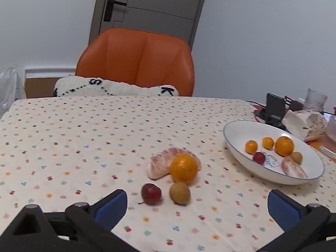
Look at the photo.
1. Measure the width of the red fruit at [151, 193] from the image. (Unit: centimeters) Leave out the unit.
2.3
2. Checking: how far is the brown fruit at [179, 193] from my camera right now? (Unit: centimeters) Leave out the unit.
26.1
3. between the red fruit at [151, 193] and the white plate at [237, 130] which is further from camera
white plate
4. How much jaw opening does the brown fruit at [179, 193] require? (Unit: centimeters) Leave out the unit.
2.5
